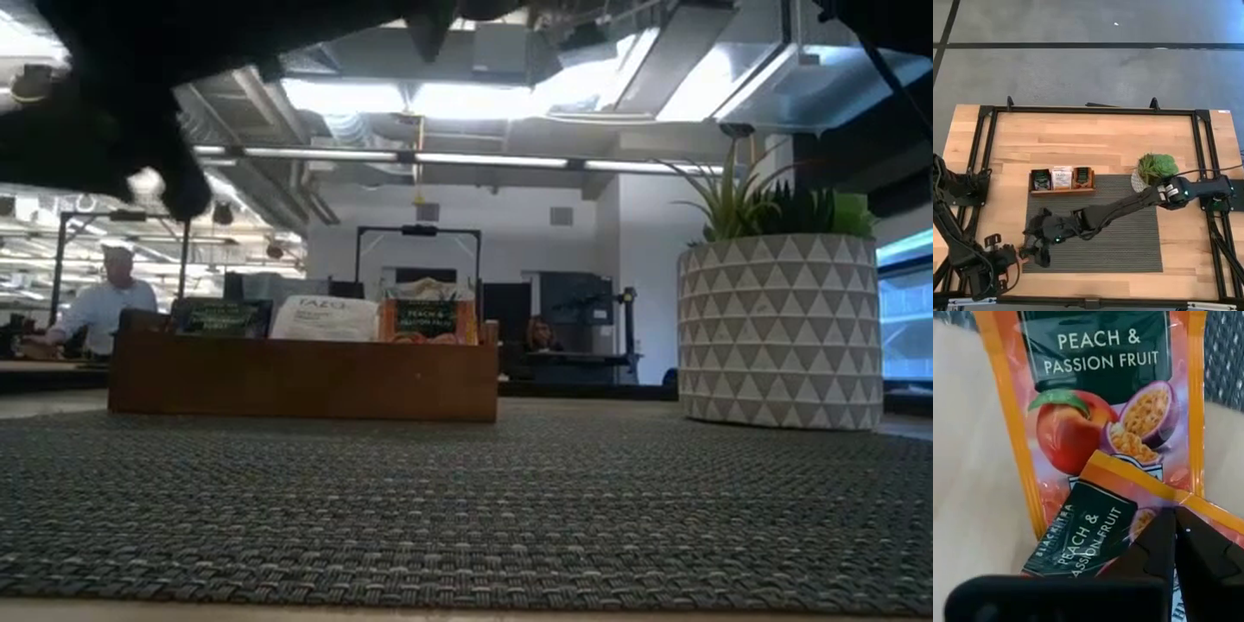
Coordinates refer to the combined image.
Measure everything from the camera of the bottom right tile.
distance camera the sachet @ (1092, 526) Maybe 10.7 centimetres.
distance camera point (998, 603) Maybe 3.8 centimetres.
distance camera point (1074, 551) Maybe 10.8 centimetres.
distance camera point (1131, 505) Maybe 10.5 centimetres.
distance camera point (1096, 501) Maybe 10.6 centimetres.
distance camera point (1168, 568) Maybe 5.9 centimetres.
